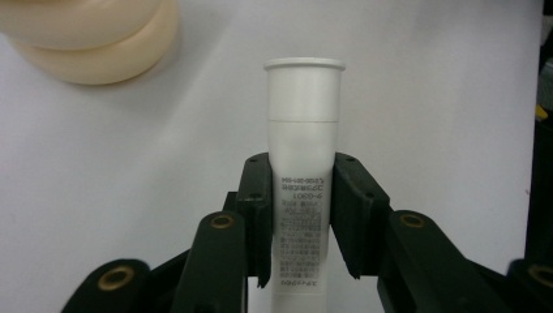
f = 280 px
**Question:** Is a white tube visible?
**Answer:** Yes

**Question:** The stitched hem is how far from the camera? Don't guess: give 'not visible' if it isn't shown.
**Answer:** not visible

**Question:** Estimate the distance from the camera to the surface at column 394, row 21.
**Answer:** The depth is 248 millimetres.

